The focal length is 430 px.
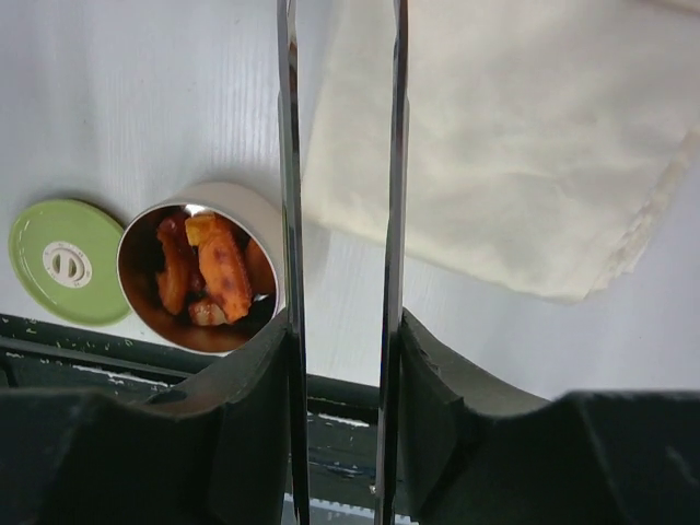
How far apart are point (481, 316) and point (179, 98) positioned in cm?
28.3

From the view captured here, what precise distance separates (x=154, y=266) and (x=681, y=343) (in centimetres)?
41.8

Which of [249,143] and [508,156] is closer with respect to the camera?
[508,156]

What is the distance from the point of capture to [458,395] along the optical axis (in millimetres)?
73

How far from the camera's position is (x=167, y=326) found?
317 millimetres

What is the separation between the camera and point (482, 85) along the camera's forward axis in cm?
26.4

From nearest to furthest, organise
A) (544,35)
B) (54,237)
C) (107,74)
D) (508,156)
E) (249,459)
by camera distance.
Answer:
1. (249,459)
2. (544,35)
3. (508,156)
4. (107,74)
5. (54,237)

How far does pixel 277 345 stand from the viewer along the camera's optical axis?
0.339 feet

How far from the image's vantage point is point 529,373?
36.4 centimetres

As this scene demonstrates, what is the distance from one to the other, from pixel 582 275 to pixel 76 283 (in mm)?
403

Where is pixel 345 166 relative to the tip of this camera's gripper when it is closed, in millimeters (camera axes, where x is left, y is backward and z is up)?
(1, -144, 84)

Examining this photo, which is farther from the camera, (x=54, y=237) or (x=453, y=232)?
(x=54, y=237)

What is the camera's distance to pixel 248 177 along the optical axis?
1.054 feet

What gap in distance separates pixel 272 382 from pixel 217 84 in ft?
0.880

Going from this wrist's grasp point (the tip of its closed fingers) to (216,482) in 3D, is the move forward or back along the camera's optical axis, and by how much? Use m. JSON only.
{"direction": "back", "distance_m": 0.092}

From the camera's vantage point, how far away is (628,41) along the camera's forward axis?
23.8 centimetres

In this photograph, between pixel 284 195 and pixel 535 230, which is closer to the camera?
pixel 535 230

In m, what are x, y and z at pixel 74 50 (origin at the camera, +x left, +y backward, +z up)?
(0.193, -0.297, 0.150)

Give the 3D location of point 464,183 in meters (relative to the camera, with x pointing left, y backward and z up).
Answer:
(-0.078, -0.291, 0.055)

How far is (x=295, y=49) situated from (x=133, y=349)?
12.63 inches

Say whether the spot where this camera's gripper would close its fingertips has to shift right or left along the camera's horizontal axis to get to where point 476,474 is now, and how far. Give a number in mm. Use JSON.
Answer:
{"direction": "right", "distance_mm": 18}

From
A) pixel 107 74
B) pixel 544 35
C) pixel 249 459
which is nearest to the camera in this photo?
pixel 249 459

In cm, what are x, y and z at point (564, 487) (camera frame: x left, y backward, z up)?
(-1.8, -3.5, -1.9)

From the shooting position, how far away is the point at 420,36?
10.10 inches

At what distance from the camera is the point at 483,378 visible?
84 millimetres

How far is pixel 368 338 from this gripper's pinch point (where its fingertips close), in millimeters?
223

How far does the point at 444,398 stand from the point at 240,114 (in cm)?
28.2
